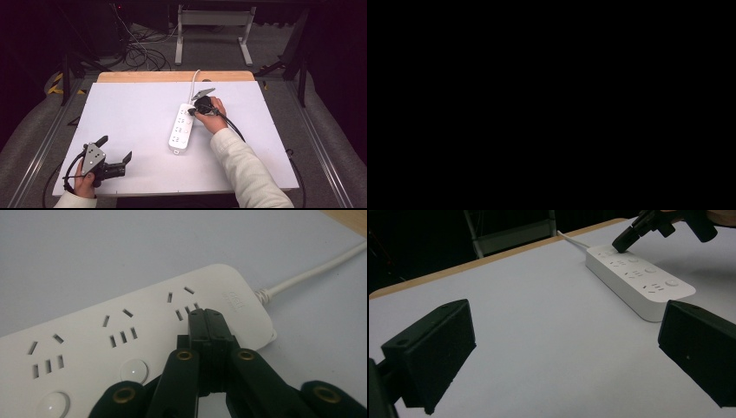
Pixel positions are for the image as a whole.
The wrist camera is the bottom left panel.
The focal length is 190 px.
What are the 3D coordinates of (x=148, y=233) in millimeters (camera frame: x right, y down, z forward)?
(-36, -82, 193)

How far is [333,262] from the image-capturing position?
0.573 ft

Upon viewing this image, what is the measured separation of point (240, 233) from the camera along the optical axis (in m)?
0.20

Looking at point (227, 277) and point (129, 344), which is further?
point (227, 277)

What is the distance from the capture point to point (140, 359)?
0.10 m

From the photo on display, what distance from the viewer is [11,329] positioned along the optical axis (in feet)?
0.48

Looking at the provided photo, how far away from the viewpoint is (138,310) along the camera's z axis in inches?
4.64

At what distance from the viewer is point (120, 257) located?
7.03 inches

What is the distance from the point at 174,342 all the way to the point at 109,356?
0.04 m

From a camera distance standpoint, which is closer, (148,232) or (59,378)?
(59,378)

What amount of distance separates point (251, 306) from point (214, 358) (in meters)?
0.06

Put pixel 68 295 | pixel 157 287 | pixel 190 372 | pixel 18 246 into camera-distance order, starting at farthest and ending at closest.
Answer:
pixel 18 246 > pixel 68 295 > pixel 157 287 > pixel 190 372

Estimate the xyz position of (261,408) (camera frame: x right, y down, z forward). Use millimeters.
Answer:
(20, 25, 49)

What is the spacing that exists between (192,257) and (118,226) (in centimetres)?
8.8

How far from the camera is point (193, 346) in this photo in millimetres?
75

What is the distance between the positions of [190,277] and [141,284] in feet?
0.18

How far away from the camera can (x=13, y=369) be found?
102mm

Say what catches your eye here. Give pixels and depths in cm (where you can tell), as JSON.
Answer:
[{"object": "cable", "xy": [310, 273]}, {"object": "power strip", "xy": [108, 340], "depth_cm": 10.9}]
